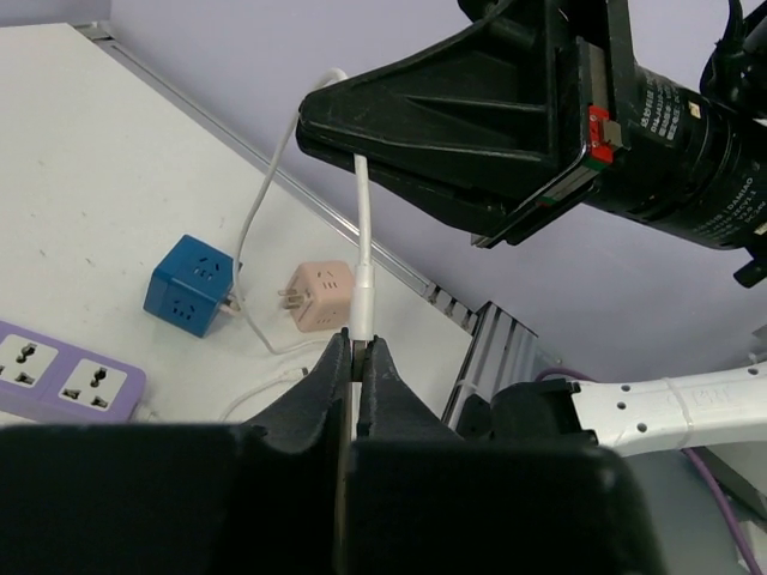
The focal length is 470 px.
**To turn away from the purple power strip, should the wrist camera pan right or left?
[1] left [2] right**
[2]

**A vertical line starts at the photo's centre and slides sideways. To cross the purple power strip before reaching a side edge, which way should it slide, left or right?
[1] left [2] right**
[1]

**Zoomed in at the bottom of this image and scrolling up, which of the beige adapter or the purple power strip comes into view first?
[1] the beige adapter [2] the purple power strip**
[2]

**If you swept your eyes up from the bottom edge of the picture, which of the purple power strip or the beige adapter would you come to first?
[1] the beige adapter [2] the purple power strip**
[2]

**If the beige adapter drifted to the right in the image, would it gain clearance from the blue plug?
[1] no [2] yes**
[2]

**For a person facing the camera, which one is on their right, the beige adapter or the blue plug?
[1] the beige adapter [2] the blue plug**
[2]

